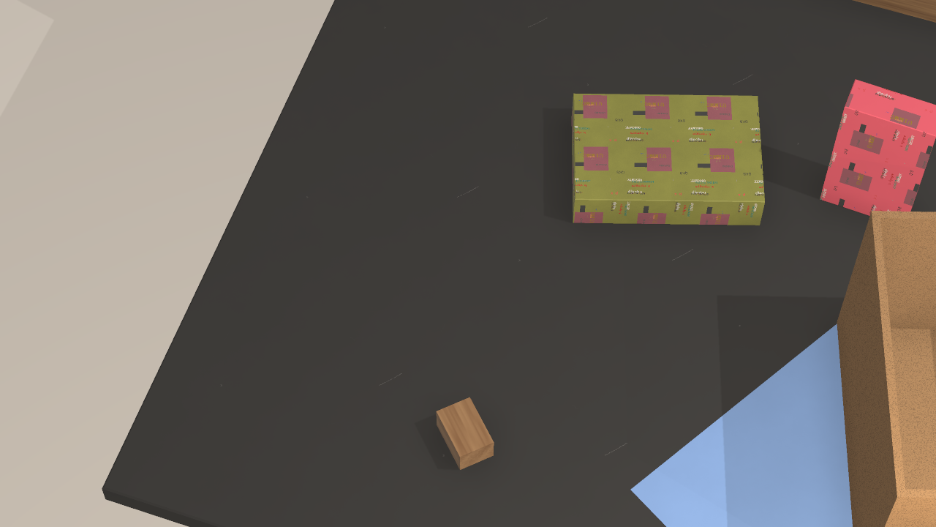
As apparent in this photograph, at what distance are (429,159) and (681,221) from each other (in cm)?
28.5

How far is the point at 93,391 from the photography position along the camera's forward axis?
300.1 centimetres

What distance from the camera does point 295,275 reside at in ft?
7.35

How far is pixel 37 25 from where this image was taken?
3332 mm

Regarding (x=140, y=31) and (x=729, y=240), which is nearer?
(x=729, y=240)

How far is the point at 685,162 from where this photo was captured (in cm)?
225.6

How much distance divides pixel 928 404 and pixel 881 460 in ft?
0.77

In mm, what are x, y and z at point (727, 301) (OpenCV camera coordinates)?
(275, 41, 2223)

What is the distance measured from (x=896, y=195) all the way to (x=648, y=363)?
0.32m

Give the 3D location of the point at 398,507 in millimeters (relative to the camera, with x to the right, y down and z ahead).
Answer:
(-70, 244, 2102)

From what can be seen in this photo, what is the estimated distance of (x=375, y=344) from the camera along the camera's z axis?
219.7cm

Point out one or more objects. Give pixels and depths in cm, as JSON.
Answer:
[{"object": "box", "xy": [667, 159], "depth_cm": 225.7}]

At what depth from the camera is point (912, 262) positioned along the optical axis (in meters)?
2.09

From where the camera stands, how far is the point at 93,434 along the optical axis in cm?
296.6

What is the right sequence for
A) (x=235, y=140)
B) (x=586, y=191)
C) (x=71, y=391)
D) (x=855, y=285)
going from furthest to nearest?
(x=235, y=140) > (x=71, y=391) > (x=586, y=191) > (x=855, y=285)

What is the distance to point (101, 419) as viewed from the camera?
9.770ft

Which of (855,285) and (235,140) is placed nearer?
(855,285)

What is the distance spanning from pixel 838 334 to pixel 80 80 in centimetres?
151.0
